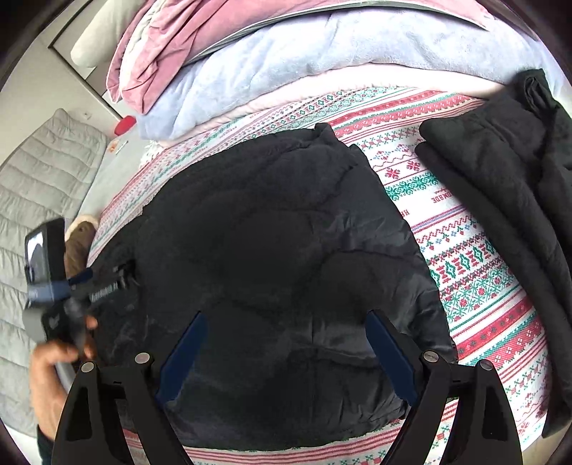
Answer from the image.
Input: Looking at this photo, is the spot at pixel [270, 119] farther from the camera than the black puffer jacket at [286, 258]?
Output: yes
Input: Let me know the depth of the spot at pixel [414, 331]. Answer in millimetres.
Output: That's 120 millimetres.
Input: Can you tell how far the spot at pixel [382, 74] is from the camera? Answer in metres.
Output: I'd estimate 0.240 metres.
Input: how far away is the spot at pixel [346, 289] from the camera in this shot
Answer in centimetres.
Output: Depth: 13.6 centimetres.
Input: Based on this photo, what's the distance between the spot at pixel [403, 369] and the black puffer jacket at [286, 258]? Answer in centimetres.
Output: Just about 10.9 centimetres.
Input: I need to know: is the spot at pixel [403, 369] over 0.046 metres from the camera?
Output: yes
